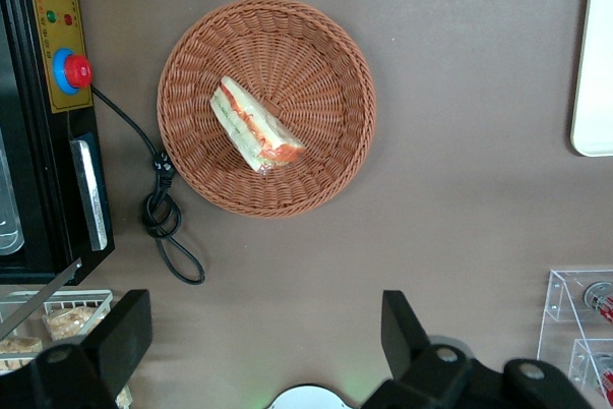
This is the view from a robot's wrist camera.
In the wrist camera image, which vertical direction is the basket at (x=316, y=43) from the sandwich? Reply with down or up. up
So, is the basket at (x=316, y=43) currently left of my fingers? nope
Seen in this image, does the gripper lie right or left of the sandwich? right
